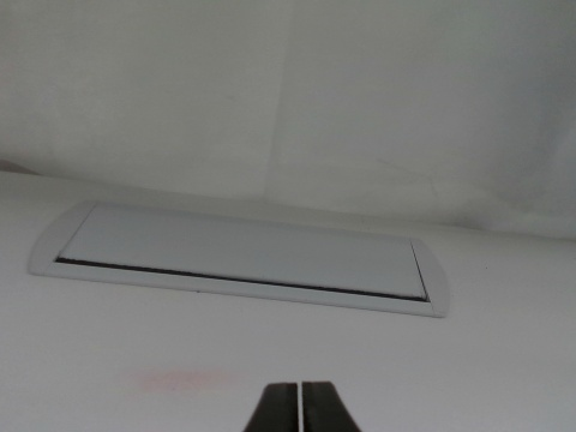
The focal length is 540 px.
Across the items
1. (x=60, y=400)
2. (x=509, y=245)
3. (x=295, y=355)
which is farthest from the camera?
(x=509, y=245)

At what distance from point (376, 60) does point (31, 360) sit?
1.158 feet

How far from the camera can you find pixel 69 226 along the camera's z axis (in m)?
0.483

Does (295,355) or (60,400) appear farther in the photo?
(295,355)

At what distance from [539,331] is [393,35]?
10.81 inches

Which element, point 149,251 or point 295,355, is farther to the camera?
point 149,251

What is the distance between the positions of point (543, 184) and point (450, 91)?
144 millimetres

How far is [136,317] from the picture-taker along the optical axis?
386mm

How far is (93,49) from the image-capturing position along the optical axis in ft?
1.617

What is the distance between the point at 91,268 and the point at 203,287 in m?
0.087

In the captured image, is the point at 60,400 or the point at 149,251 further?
the point at 149,251

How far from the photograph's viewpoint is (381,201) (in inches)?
21.77

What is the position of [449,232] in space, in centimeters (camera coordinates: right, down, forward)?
(16.7, 1.7, 55.6)

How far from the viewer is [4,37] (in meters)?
0.493

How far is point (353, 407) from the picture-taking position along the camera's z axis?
33.8cm

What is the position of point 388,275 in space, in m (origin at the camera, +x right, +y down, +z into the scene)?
(0.088, 0.052, 0.473)

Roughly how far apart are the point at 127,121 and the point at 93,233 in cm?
11.7

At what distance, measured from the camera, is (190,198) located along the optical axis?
0.560m

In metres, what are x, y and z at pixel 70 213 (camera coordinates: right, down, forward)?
(-0.196, -0.003, 0.504)

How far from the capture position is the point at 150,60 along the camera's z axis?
0.494 meters

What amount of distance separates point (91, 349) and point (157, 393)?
0.185ft

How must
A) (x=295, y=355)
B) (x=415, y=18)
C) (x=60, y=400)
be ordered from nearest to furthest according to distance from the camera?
(x=60, y=400) → (x=295, y=355) → (x=415, y=18)

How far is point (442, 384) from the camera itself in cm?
36.4
